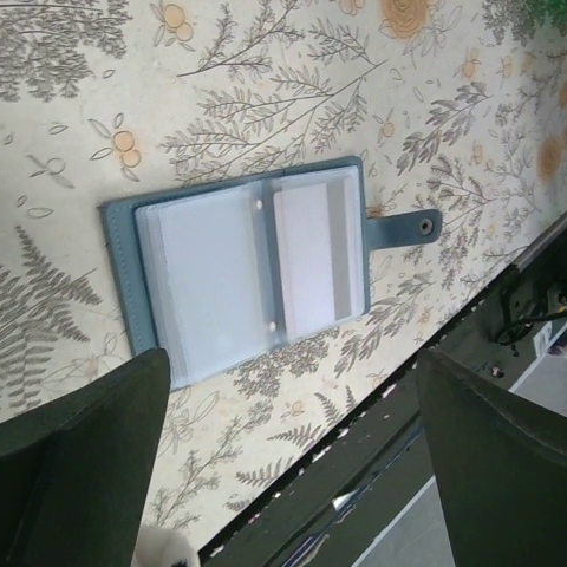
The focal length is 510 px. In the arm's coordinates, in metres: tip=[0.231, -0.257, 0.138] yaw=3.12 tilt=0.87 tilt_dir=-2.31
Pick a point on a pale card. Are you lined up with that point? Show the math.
Pale card: pixel (317, 254)
Going straight down, the gripper lands at: (142, 277)
Error right in the picture ≈ 0.103 m
Error up in the picture ≈ -0.001 m
Picture right, in the arm's axes = (cos(yaw), sin(yaw)) = (cos(3.12), sin(3.12)) = (-1.000, 0.022)
Picture up, in the arm's axes = (-sin(yaw), cos(yaw)) = (-0.022, -1.000)
Move = error right × picture right + error up × picture up = 0.103 × (-1.000, 0.022) + (-0.001) × (-0.022, -1.000) = (-0.103, 0.003) m
Target = tip + move = (0.231, -0.257) + (-0.103, 0.003) = (0.128, -0.254) m
Length of the move = √((-0.103)² + 0.003²) = 0.103 m
Lined up (within 0.02 m)? 0.103 ≥ 0.02, so no
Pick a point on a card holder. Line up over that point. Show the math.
Card holder: pixel (248, 266)
Going straight down, the gripper lands at: (142, 277)
Error right in the picture ≈ 0.056 m
Error up in the picture ≈ -0.002 m
Picture right, in the arm's axes = (cos(yaw), sin(yaw)) = (cos(3.12), sin(3.12)) = (-1.000, 0.022)
Picture up, in the arm's axes = (-sin(yaw), cos(yaw)) = (-0.022, -1.000)
Move = error right × picture right + error up × picture up = 0.056 × (-1.000, 0.022) + (-0.002) × (-0.022, -1.000) = (-0.056, 0.003) m
Target = tip + move = (0.231, -0.257) + (-0.056, 0.003) = (0.175, -0.254) m
Length of the move = √((-0.056)² + 0.003²) = 0.056 m
Already lined up (within 0.02 m)? 0.056 ≥ 0.02, so no
